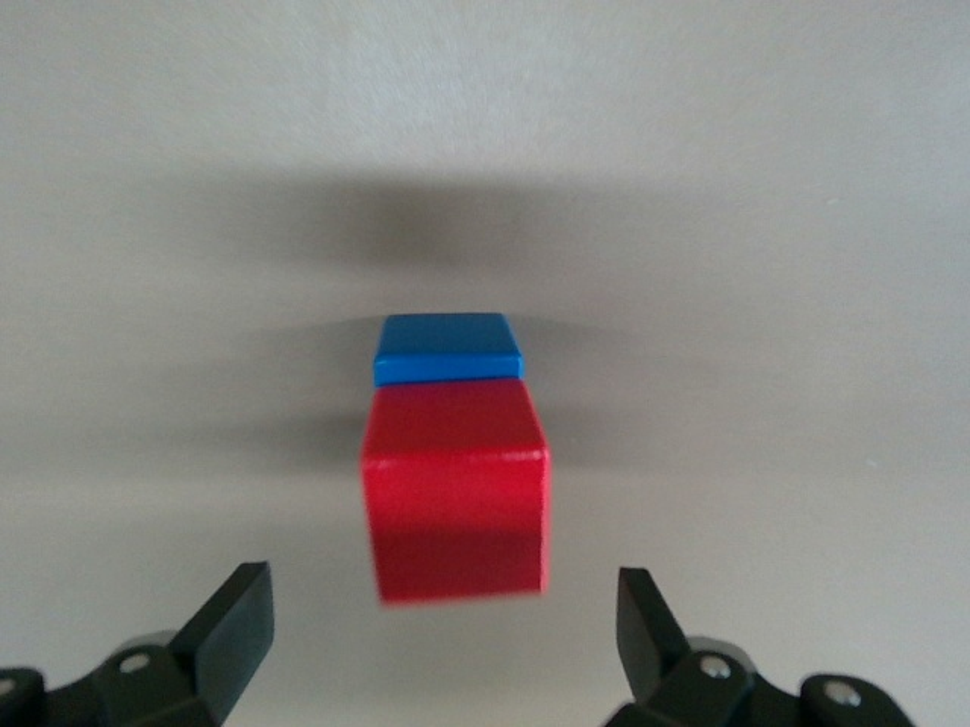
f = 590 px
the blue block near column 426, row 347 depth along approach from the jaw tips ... 4.2 centimeters
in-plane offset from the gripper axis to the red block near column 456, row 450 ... Right 0.2 centimeters / up 3.9 centimeters
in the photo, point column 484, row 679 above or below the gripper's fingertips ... Below
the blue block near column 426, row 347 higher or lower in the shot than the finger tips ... Higher
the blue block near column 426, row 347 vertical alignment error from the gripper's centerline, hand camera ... Up 6.1 centimeters
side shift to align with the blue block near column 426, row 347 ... Left 1.0 centimeters
